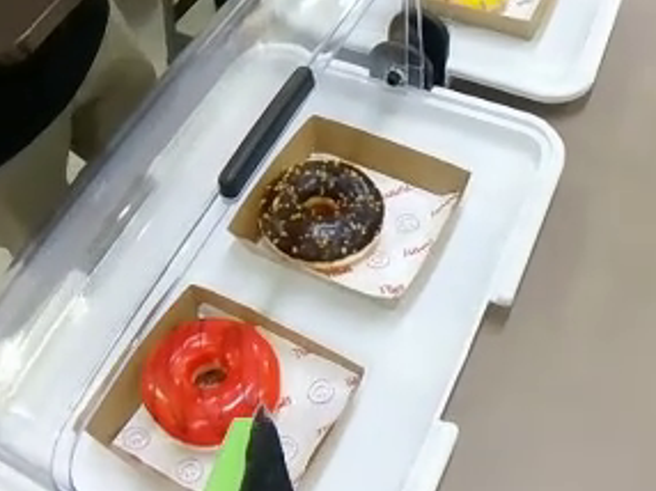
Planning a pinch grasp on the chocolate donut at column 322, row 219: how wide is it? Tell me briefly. Best guess: 9.1 cm.
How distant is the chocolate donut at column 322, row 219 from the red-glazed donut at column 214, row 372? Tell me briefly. Estimated: 13.8 cm.
